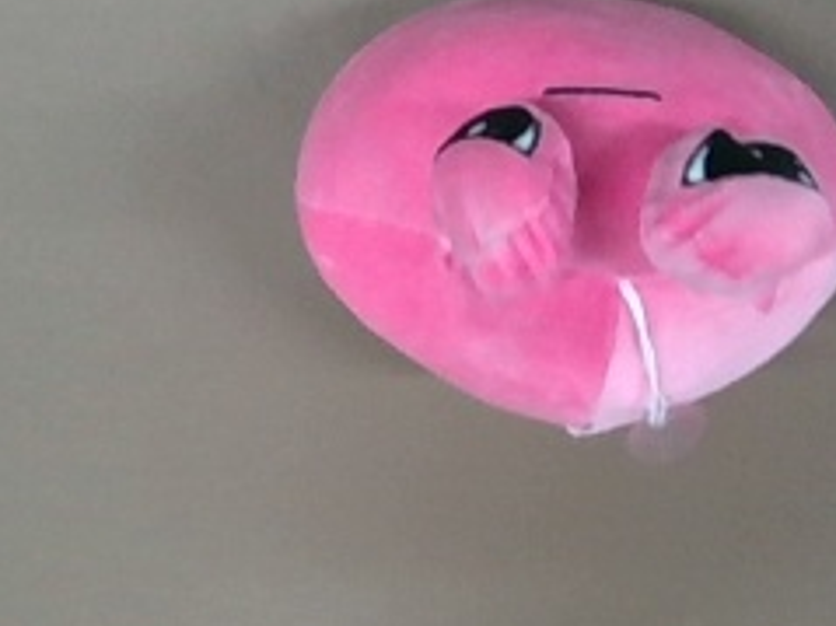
The pink toy at (568, 197) measures 17 cm across.
